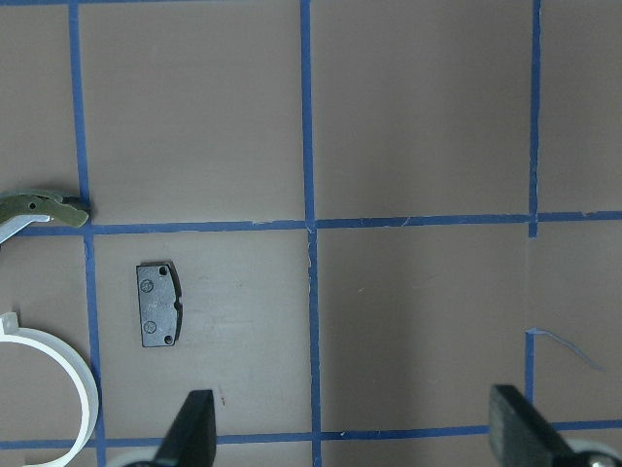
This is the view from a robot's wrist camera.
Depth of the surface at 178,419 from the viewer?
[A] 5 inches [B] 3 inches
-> [A] 5 inches
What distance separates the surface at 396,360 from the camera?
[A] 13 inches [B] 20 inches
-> [B] 20 inches
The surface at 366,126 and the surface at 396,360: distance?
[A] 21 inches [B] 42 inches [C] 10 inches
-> [C] 10 inches
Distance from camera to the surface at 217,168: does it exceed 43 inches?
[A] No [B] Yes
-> [A] No
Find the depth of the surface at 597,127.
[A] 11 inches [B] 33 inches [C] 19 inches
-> [C] 19 inches
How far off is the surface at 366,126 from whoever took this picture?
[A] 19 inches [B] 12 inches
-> [A] 19 inches
